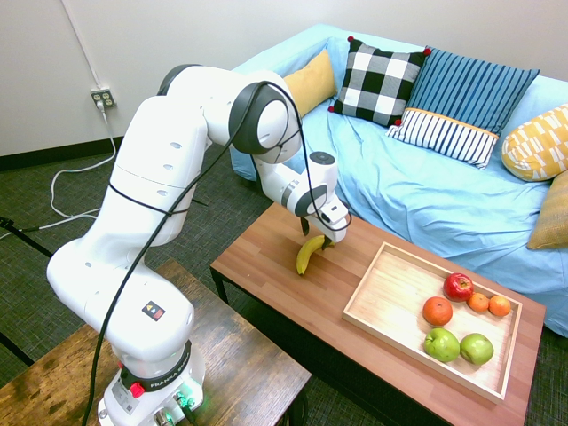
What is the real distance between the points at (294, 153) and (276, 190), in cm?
23.4
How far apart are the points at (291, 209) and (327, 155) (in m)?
0.167
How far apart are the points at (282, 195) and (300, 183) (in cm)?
5.5
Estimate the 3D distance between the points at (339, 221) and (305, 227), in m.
0.180
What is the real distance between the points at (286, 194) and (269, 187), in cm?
5.2
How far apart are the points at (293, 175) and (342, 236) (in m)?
0.250
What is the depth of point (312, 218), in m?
1.081
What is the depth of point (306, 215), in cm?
90.0
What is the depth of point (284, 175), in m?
0.917
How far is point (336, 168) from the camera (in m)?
0.925
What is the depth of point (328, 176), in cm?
91.1
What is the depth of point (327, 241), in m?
1.098
